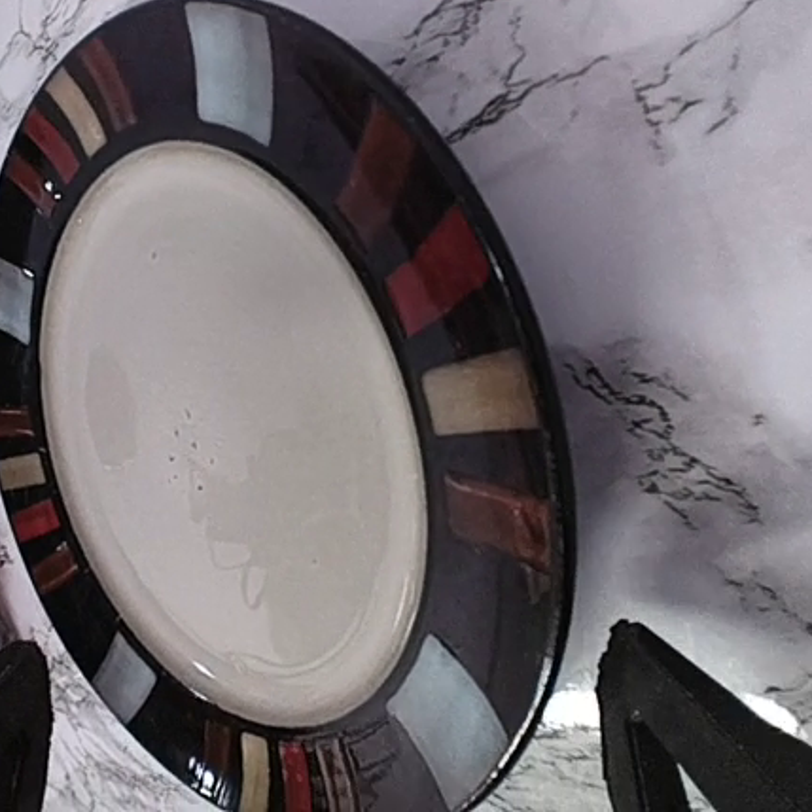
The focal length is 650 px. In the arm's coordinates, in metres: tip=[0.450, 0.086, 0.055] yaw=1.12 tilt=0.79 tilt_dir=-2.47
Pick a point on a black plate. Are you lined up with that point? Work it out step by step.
Black plate: pixel (351, 144)
Where the gripper would land, going straight down: (427, 611)
Gap right in the picture: about -0.012 m
Gap up in the picture: about 0.083 m
Picture right, in the arm's axes = (cos(yaw), sin(yaw)) = (cos(1.12), sin(1.12)) = (0.436, 0.900)
Picture up, in the arm's axes = (-sin(yaw), cos(yaw)) = (-0.900, 0.436)
Move = gap right * picture right + gap up * picture up = -0.012 * (0.436, 0.900) + 0.083 * (-0.900, 0.436) = (-0.080, 0.025) m
Target = tip + move = (0.450, 0.086) + (-0.080, 0.025) = (0.370, 0.111) m
Distance to move = sqrt((-0.080)^2 + 0.025^2) = 0.084 m
Lined up (within 0.02 m)? 0.084 >= 0.02, so no
